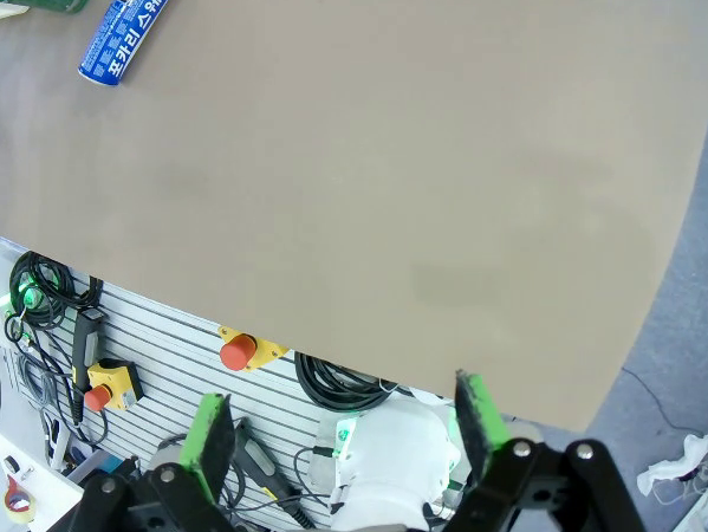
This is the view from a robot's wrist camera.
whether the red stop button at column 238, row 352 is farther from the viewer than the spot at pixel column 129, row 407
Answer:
no
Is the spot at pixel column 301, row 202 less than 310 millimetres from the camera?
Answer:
no
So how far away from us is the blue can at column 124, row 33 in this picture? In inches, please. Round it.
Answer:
13 inches
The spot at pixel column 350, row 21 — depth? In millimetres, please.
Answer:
330 millimetres
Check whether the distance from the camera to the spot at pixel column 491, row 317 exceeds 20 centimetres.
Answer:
yes
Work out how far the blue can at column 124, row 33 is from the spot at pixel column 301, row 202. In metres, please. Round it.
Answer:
0.25 metres
